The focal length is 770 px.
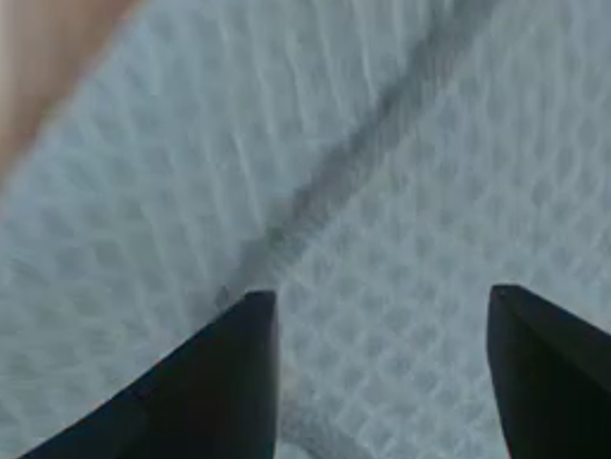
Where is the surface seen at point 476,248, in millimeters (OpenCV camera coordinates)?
(35, 4, 156)

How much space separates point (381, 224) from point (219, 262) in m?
0.03

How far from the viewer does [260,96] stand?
0.14 meters

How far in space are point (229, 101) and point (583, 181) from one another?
2.92 inches

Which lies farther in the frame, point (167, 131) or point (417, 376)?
point (417, 376)

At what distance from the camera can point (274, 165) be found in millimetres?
145

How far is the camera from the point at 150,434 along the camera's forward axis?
0.07 m

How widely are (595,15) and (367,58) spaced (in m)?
0.05

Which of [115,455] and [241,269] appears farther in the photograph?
[241,269]

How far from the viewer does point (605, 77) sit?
0.499ft

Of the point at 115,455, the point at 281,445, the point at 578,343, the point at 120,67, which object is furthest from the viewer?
the point at 281,445

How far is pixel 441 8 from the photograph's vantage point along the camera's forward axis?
0.14 metres

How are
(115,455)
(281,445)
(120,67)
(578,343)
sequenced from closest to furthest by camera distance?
(115,455) → (578,343) → (120,67) → (281,445)

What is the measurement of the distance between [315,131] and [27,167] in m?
0.05

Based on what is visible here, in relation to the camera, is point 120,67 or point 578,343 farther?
point 120,67

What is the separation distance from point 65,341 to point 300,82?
64mm

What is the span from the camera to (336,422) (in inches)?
6.26

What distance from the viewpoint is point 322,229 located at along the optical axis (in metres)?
0.15

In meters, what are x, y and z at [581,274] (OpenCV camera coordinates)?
(0.058, 0.009, 0.162)

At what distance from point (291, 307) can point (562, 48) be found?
0.241 ft

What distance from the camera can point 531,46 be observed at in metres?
0.15

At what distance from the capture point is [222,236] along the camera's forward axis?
0.478 ft

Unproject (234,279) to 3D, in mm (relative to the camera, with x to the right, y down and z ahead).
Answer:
(-14, 9, 149)
